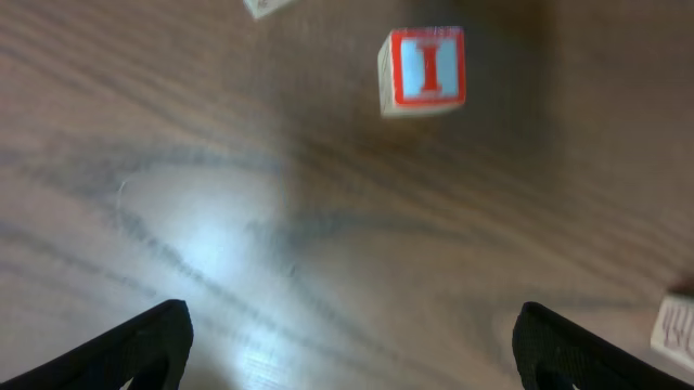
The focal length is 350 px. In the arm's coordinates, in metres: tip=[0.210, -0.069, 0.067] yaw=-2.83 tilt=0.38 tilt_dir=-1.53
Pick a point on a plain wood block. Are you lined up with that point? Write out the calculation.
Plain wood block: at (673, 329)
Going straight down, the gripper lands at: (329, 248)
Gap right in the image ≈ 0.180 m
Gap up in the image ≈ -0.042 m
Image right, in the arm's axes = (cos(yaw), sin(yaw)) = (cos(-2.83), sin(-2.83)) = (-0.952, -0.307)
Image up, in the arm's axes = (-sin(yaw), cos(yaw)) = (0.307, -0.952)
Move = gap right * image right + gap up * image up = 0.180 * (-0.952, -0.307) + (-0.042) * (0.307, -0.952) = (-0.184, -0.015) m
Goal = tip + move = (0.210, -0.069) + (-0.184, -0.015) = (0.026, -0.084) m
Length of the move = sqrt((-0.184)^2 + (-0.015)^2) = 0.185 m
Lined up (within 0.02 m)? 0.185 >= 0.02, so no
